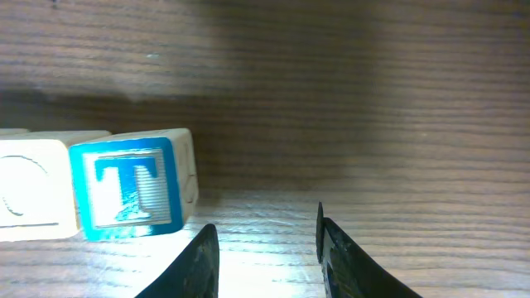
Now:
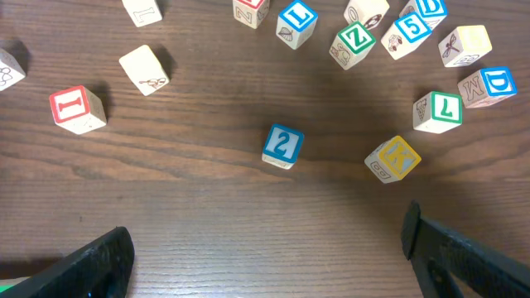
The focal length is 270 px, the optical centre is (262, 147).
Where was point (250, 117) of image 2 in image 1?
out of view
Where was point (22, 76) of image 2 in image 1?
out of view
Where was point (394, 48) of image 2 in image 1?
out of view
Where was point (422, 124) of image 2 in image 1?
out of view
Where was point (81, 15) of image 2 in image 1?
out of view
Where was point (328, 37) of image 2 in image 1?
out of view
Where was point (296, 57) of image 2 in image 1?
out of view
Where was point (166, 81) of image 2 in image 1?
out of view
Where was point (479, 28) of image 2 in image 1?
out of view
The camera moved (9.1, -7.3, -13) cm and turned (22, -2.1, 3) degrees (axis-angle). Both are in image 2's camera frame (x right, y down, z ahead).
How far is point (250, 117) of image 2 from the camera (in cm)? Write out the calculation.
Match in image 1: out of view, so can't triangulate
Depth by eye ≈ 27.3 cm
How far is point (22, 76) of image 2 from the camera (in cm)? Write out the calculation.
Match in image 1: out of view, so can't triangulate
Depth by eye ≈ 27.0 cm
